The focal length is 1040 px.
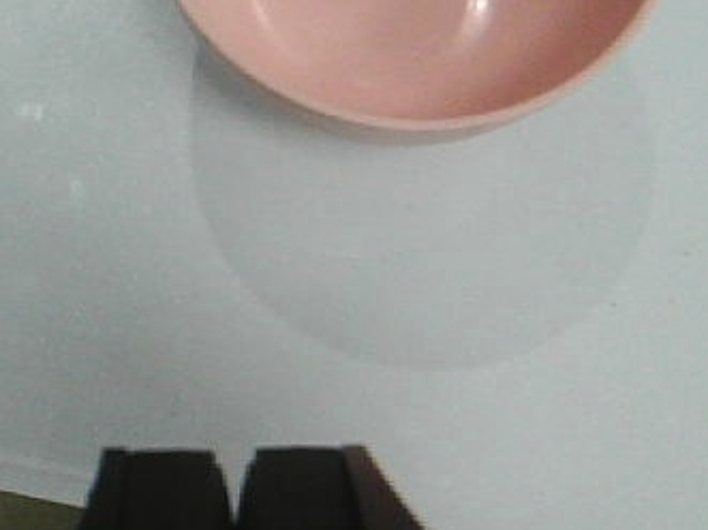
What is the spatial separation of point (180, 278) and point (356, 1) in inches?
3.63

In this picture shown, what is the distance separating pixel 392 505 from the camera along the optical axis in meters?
0.097

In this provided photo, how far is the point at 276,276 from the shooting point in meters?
0.292

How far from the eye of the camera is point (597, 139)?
31.7cm

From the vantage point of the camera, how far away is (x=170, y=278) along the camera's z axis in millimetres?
288

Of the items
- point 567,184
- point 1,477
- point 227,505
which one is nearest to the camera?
point 227,505

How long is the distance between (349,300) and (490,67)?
0.243 feet

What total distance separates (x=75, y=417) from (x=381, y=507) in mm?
194

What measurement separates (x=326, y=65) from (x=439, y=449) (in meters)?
0.108

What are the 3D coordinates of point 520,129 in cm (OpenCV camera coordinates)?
(4.8, -4.0, 31.5)

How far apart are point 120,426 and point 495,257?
115 millimetres

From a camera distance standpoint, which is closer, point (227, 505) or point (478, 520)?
point (227, 505)

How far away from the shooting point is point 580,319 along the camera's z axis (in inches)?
11.86

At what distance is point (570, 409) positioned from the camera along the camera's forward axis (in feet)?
0.964

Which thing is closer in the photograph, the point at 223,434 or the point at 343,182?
the point at 223,434

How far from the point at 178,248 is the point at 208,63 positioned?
0.192 feet

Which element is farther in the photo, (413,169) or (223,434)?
(413,169)

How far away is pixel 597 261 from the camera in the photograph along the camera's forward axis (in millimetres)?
307

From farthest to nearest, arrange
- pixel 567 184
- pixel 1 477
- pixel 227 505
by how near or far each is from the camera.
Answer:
pixel 567 184 → pixel 1 477 → pixel 227 505

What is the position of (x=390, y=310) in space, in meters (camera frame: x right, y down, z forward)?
(0.010, 0.013, 0.294)

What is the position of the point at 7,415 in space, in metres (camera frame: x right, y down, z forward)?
(-0.092, 0.040, 0.270)

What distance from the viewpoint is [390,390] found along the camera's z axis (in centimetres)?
28.8

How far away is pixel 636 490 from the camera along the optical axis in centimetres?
29.0
